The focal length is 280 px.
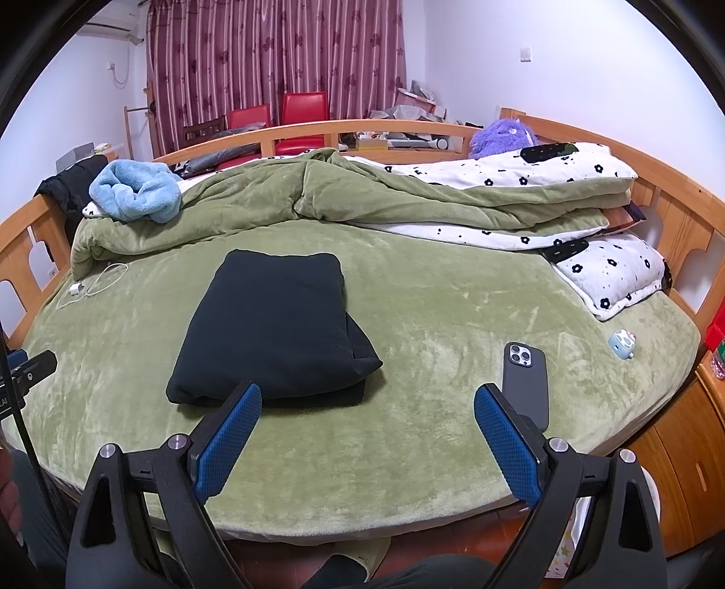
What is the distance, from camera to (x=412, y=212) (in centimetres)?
66.2

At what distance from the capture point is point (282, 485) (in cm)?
25.2

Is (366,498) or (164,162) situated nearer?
(366,498)

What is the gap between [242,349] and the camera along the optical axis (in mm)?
310

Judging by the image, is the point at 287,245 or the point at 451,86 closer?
the point at 287,245

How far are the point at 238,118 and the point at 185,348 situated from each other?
2.305m

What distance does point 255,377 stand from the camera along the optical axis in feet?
0.956

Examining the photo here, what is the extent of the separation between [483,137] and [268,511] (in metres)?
1.387

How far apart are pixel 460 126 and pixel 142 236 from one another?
53.49 inches

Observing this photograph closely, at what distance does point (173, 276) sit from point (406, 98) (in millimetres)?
2094

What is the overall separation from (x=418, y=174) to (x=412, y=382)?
0.683m

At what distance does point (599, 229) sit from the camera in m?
0.535

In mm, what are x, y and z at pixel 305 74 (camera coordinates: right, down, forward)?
(-533, -1973, 1694)

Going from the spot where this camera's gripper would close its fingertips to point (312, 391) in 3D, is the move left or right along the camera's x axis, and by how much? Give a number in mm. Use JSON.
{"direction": "left", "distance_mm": 64}

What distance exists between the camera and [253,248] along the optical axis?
0.651m

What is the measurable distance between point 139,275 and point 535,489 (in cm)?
88.1

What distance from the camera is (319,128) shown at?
977mm

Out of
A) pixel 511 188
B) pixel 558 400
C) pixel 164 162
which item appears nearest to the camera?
pixel 558 400

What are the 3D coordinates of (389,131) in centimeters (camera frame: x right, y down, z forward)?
(9.0, -77.3, 104.0)

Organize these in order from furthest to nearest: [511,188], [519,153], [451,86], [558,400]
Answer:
[451,86], [519,153], [511,188], [558,400]

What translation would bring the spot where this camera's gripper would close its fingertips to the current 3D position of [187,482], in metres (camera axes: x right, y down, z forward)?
(-0.050, 0.010, -0.077)

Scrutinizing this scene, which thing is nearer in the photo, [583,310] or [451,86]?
[583,310]

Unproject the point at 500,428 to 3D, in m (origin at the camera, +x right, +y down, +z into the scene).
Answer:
(0.048, 0.043, 0.086)

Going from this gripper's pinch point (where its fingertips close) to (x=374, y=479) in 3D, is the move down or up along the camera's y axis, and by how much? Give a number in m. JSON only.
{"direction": "down", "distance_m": 0.148}

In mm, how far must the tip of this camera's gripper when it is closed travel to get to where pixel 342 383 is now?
188

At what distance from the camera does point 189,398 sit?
11.22 inches

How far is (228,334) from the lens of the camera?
1.079 feet
